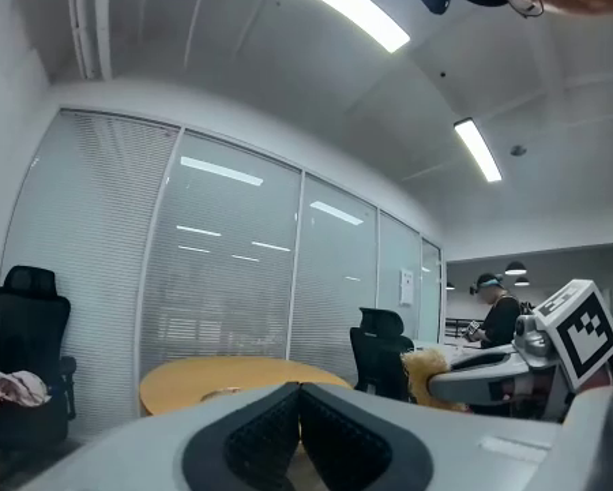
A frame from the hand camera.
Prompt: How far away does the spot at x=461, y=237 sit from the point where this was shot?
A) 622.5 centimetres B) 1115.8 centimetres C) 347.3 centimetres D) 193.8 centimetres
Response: C)

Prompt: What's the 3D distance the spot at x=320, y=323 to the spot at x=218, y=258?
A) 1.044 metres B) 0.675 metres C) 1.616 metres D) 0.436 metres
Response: A)

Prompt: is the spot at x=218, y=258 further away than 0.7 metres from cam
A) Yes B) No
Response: A)

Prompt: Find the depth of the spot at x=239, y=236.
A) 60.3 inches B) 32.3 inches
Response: A)

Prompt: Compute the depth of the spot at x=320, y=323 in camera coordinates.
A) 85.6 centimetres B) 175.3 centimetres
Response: B)

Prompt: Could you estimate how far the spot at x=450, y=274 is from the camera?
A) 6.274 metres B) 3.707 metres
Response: B)

